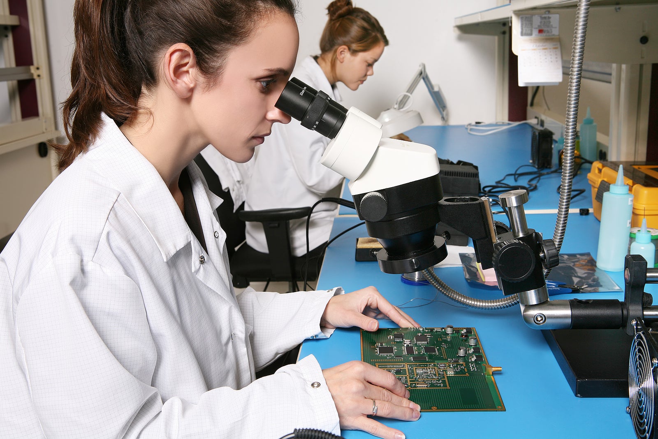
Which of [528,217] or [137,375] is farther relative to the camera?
[528,217]

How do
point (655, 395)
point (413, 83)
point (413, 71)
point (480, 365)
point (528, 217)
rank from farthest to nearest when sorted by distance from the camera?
point (413, 71), point (413, 83), point (528, 217), point (480, 365), point (655, 395)

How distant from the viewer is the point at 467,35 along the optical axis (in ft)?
10.6

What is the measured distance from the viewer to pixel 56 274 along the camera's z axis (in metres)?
0.64

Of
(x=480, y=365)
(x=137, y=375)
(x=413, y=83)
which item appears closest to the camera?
(x=137, y=375)

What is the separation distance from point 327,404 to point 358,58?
1.87 m

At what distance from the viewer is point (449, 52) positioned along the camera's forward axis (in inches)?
128

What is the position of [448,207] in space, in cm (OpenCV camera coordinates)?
(17, -2, 74)

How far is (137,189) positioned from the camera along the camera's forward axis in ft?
2.60

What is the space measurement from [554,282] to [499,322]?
181 millimetres

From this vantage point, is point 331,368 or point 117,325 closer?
point 117,325

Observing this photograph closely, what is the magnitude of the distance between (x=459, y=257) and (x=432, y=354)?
468mm

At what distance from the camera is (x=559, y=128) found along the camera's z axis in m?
2.54

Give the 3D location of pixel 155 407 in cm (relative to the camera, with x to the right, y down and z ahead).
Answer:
(-23, 25, 70)

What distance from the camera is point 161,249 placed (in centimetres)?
79

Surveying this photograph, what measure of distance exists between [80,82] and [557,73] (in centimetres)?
134

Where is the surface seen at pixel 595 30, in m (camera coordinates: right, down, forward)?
(0.85, -0.61, 1.68)

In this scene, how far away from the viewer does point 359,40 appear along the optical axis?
7.48 ft

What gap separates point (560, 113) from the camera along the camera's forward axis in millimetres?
3193

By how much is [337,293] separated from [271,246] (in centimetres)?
92

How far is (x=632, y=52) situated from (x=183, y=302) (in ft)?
5.27

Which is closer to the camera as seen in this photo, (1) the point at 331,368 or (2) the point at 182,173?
(1) the point at 331,368

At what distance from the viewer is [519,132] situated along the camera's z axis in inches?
116
